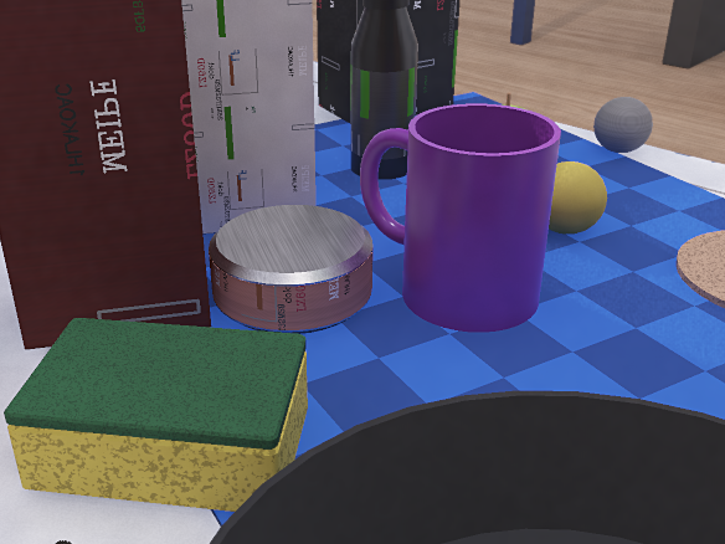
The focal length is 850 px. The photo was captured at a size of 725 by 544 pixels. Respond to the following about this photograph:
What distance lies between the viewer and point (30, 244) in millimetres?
382

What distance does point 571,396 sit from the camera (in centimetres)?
31.1

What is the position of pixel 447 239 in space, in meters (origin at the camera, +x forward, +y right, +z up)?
(0.407, 0.040, 0.016)

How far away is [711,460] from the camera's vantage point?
0.984 ft

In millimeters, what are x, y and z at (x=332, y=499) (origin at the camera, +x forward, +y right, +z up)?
(283, -10, -75)

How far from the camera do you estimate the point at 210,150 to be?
0.49 metres

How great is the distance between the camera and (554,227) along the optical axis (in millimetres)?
509

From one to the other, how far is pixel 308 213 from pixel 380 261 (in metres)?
0.05

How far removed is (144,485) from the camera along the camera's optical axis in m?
0.32

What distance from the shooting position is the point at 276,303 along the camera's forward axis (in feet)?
1.35

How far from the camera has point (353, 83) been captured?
1.875 feet

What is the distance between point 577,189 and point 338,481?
0.891ft

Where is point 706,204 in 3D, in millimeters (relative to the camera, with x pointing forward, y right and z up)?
(559, 218, 43)

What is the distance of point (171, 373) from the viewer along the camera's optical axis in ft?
1.08

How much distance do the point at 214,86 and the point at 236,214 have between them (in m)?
0.08
